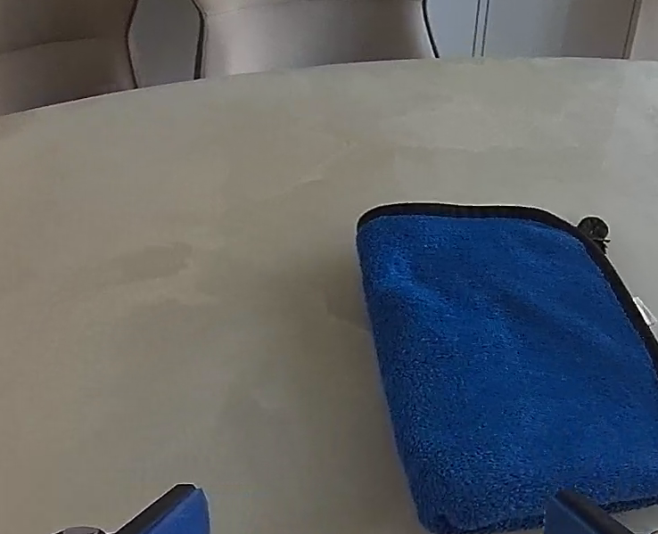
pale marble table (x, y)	(17, 322)
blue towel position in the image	(521, 366)
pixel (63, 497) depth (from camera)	25 cm.
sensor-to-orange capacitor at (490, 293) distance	No orange capacitor in this image.
